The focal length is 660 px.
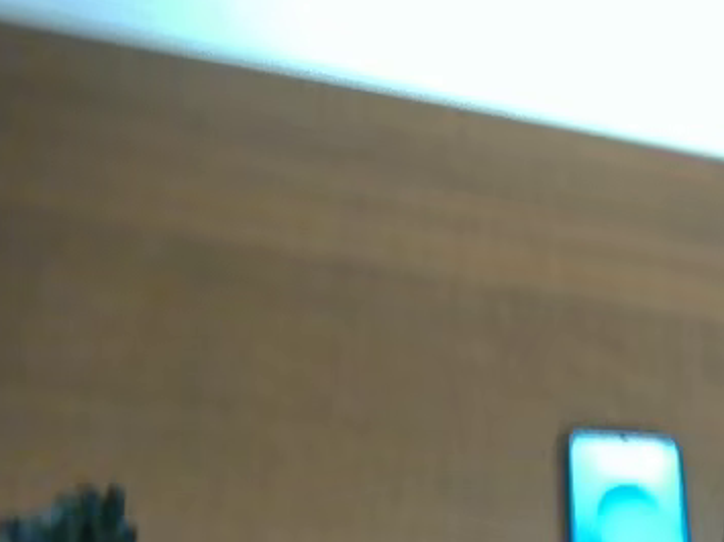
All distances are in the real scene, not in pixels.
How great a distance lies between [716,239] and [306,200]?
1.019 ft

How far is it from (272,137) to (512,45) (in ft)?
0.61

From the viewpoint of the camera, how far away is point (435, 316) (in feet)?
1.46

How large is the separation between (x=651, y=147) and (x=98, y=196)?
1.356 feet

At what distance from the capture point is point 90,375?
1.373 ft

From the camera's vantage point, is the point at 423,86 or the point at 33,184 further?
the point at 423,86

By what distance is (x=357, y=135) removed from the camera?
50.4cm

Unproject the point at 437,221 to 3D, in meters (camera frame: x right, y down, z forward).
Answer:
(0.055, -0.036, 0.476)

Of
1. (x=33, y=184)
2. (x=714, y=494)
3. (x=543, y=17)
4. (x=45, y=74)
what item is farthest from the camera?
(x=45, y=74)

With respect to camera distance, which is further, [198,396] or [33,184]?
[33,184]

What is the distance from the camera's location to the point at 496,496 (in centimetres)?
39.5

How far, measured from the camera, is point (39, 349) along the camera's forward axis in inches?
16.70

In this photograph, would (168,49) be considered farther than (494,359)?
Yes

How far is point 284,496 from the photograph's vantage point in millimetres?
392

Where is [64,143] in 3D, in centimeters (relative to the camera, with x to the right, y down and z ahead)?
(-20.3, -8.7, 48.7)

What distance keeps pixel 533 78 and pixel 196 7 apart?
24.8 centimetres

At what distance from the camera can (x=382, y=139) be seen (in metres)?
0.50

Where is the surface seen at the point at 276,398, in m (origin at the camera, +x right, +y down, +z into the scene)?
(-0.052, 0.079, 0.417)

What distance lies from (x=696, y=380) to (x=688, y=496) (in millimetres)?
80

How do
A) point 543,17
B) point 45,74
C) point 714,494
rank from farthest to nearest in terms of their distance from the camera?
point 45,74 > point 543,17 > point 714,494

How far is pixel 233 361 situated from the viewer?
425 millimetres

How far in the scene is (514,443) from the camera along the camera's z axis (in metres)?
0.41

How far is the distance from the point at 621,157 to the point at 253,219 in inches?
11.24
